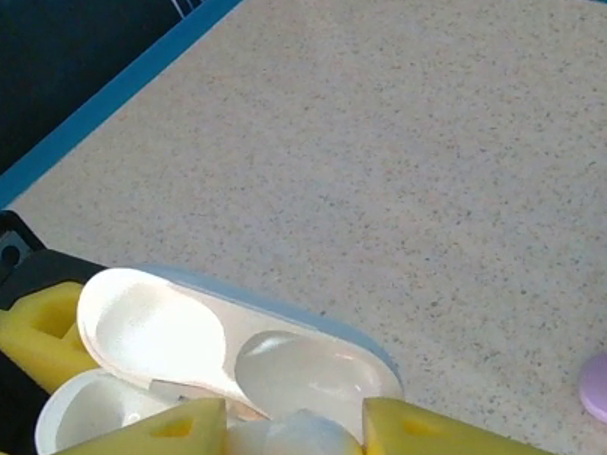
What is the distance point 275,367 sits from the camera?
100 millimetres

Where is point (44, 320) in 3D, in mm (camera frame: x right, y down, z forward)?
(-57, 20, 128)

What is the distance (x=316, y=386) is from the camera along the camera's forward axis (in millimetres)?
97

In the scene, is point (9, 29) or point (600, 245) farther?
point (9, 29)

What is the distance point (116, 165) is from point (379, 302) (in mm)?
347

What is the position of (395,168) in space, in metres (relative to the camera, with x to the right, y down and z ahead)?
(0.081, -0.052, 0.522)

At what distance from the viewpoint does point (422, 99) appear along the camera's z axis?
22.03 inches

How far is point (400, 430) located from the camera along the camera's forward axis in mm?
79

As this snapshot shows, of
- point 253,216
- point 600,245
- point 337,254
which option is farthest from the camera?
point 253,216

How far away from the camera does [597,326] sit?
0.396 metres

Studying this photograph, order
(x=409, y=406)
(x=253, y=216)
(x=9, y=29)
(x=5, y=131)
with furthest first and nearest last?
(x=5, y=131) > (x=9, y=29) > (x=253, y=216) > (x=409, y=406)

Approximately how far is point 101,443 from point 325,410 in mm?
36

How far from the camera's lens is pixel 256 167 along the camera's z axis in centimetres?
57.5

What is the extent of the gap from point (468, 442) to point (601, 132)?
0.473m

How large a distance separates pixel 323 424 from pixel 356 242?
40.9 centimetres

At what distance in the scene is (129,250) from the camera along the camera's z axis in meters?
0.562

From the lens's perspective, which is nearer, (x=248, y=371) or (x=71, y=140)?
(x=248, y=371)

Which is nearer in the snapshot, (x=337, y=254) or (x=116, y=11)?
(x=337, y=254)

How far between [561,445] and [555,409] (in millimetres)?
22

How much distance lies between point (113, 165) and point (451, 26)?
39.1 centimetres

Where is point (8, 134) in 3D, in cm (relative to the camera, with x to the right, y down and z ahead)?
(-36.0, -11.3, 69.9)

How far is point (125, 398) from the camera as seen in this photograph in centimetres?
10.7

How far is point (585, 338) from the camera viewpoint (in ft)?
1.294
